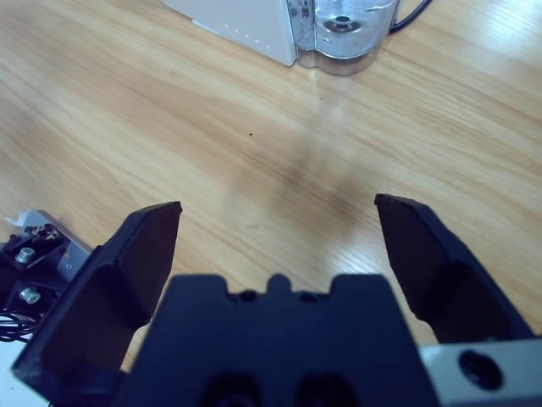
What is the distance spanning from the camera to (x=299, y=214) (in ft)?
0.786

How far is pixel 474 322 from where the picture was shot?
67 mm

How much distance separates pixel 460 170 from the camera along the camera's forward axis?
0.708 feet

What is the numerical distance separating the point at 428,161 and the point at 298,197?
11.9 cm

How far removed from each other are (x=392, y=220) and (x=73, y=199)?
0.337 meters

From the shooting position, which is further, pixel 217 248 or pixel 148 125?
pixel 148 125

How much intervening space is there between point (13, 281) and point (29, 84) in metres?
0.249

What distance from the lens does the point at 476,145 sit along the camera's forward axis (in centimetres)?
21.4

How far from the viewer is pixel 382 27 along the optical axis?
19.4cm

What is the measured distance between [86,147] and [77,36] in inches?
5.62

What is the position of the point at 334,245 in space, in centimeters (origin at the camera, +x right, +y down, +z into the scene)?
(5.3, 2.8, 23.2)

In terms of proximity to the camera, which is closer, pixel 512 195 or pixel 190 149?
pixel 512 195

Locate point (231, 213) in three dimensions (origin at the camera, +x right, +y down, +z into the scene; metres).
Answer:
(-0.046, -0.002, 0.252)

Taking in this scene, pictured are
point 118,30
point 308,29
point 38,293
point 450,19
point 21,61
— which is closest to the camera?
point 308,29

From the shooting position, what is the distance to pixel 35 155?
300mm

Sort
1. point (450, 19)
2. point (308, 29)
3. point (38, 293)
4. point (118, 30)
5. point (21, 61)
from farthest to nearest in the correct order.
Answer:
point (21, 61) → point (118, 30) → point (38, 293) → point (450, 19) → point (308, 29)

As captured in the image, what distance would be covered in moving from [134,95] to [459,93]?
32.6 cm

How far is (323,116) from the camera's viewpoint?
23.9 cm

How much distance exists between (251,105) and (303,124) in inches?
2.22

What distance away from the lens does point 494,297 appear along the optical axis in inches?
2.41

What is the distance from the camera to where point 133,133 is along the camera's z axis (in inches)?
10.86

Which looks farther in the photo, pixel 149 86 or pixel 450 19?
pixel 149 86

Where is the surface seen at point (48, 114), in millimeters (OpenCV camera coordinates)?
(-279, -123, 299)
